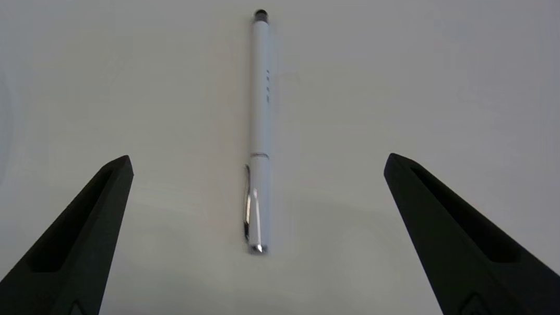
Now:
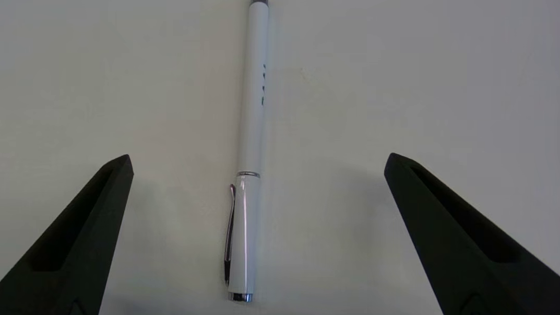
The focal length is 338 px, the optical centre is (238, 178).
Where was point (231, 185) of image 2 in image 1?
[245, 165]
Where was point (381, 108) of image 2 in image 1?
[362, 103]
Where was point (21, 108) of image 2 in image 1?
[73, 109]
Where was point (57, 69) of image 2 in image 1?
[101, 77]
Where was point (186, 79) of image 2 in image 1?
[206, 83]
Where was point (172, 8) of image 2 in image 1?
[191, 26]
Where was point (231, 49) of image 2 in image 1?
[241, 59]
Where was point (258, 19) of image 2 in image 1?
[261, 35]
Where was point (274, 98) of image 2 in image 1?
[277, 97]
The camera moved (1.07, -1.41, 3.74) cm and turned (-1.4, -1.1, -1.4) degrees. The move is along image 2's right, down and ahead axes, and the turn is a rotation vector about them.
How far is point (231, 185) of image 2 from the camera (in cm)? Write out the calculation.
Match in image 1: (245, 165)
Lens distortion: small
Without the rotation = (245, 165) rotated by (1.4, 1.1, 1.4) degrees = (252, 157)
Disparity in y = 157 - 185 = -28 px
Pixels from centre = 157 - 178 = -21 px
Depth = (focal length · move down - pixels from centre · move ahead) / disparity = (338 · (-1.41) - (-21) · 3.74) / (-28) = (-476.58 - (-78.54)) / (-28) = -398.04 / (-28) = 14.2 cm
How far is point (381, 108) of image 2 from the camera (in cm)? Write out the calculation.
Match in image 1: (362, 103)
Lens distortion: small
Without the rotation = (362, 103) rotated by (1.4, 1.1, 1.4) degrees = (372, 97)
Disparity in y = 97 - 108 = -11 px
Pixels from centre = 97 - 178 = -81 px
Depth = (focal length · move down - pixels from centre · move ahead) / disparity = (338 · (-1.41) - (-81) · 3.74) / (-11) = (-476.58 - (-302.94)) / (-11) = -173.64 / (-11) = 15.8 cm
